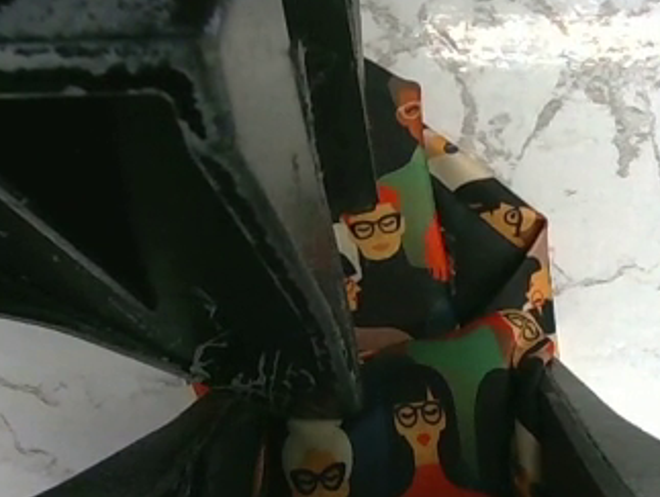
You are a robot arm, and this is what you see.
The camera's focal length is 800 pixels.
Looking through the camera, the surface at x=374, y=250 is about 0.152 m away.
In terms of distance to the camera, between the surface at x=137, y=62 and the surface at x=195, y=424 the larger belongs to the surface at x=195, y=424.
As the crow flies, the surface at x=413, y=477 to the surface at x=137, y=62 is 0.081 m.
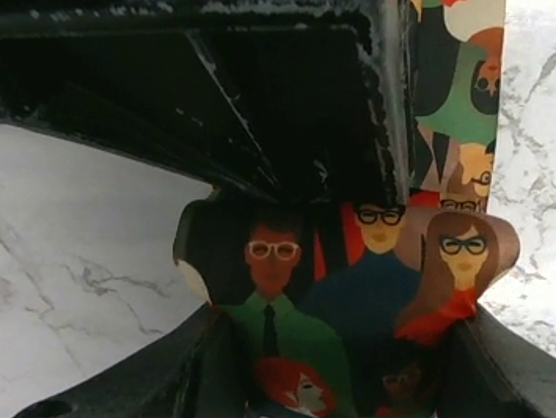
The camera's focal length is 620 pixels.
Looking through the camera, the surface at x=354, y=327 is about 0.109 m away.
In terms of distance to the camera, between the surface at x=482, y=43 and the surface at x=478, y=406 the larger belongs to the surface at x=482, y=43.
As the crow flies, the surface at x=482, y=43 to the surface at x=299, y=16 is 0.086 m.
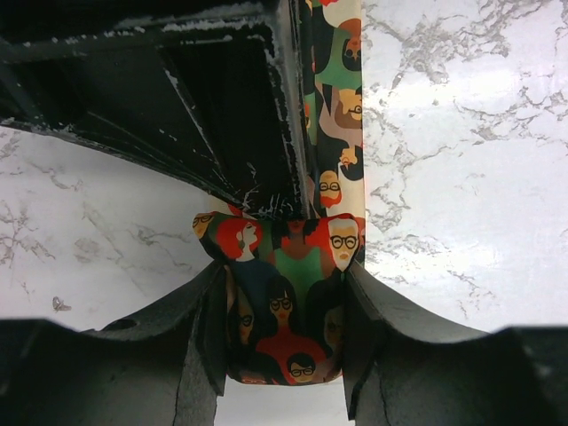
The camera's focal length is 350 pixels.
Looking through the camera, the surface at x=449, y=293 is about 0.163 m away.
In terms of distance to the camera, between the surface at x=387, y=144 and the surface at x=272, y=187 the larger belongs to the surface at x=387, y=144.
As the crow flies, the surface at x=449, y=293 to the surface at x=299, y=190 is 0.102 m.
